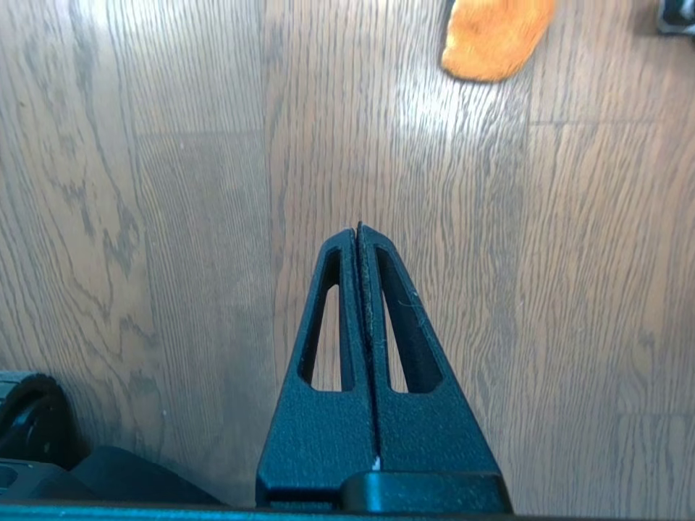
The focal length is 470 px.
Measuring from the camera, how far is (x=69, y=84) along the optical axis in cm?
43.1

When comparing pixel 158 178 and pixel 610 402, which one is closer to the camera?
pixel 158 178

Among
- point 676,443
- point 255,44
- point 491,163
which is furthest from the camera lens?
point 676,443

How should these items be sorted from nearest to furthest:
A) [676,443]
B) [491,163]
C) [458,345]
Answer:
1. [491,163]
2. [458,345]
3. [676,443]

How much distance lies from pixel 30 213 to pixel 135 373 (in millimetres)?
204

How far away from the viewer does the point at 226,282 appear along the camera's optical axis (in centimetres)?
48.5

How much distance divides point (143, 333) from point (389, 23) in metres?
0.41

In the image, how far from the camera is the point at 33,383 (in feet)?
1.49

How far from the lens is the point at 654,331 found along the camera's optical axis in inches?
20.24

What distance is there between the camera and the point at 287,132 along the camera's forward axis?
1.477 ft

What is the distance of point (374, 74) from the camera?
44.0cm

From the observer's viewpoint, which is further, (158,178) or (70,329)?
(70,329)

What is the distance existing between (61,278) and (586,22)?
0.58m

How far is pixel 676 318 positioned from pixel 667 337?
2.3 cm

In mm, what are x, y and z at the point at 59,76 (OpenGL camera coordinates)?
(-282, 179, -429)

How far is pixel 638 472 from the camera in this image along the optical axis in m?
0.56

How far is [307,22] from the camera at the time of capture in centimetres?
42.7

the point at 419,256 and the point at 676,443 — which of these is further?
the point at 676,443

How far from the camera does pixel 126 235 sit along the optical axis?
46.9 centimetres

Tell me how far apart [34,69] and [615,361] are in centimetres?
67.3

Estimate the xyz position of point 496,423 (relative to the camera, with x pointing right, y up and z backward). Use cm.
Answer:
(16.8, -18.6, -53.8)

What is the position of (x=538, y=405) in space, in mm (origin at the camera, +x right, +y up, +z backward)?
(214, -164, -535)

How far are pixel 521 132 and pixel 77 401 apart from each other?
0.56 metres
